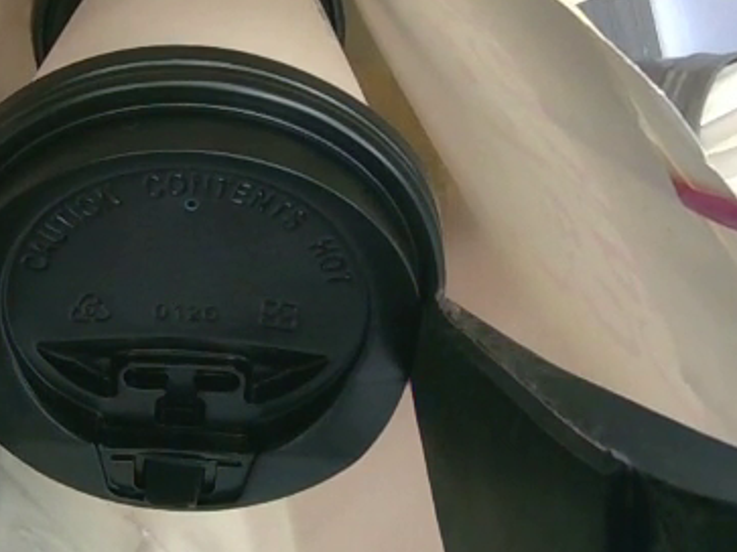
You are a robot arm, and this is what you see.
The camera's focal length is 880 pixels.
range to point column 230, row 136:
13 centimetres
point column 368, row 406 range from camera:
15 centimetres
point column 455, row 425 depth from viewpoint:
13 centimetres
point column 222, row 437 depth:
15 centimetres
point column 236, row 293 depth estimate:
14 centimetres
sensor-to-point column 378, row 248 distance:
14 centimetres
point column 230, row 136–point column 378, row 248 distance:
3 centimetres
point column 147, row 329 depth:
14 centimetres
